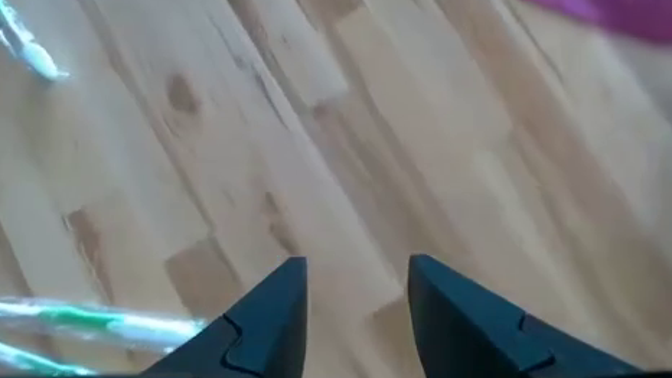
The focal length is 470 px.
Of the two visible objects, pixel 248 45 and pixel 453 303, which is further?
pixel 248 45

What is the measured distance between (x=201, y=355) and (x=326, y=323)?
10.26 inches

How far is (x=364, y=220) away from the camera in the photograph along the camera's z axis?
32.5 centimetres

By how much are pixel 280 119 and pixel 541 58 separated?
195mm

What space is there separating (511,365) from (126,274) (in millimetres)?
307

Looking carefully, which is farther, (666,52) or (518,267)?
(666,52)

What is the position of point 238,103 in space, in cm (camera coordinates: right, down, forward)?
(-7.1, -6.2, 33.9)

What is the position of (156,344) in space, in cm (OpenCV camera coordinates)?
(-11.8, 10.2, 30.3)

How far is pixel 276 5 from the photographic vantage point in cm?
35.3

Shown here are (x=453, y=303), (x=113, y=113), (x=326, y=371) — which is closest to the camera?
(x=453, y=303)

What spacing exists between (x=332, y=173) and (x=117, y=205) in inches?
6.03

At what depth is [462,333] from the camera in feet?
0.249

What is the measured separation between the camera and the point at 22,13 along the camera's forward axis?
1.149ft

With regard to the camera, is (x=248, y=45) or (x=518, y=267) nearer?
(x=518, y=267)

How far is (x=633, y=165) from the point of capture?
333 millimetres

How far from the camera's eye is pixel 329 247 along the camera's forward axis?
321 millimetres

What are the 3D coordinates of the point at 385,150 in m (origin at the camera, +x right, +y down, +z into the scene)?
(0.035, -0.027, 0.333)

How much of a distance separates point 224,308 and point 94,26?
233mm

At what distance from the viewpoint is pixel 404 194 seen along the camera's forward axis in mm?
328

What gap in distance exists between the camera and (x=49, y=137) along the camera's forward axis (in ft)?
1.092

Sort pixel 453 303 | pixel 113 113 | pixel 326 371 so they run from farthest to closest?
1. pixel 113 113
2. pixel 326 371
3. pixel 453 303

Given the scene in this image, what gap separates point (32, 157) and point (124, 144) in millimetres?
68

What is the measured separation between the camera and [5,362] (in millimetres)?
300
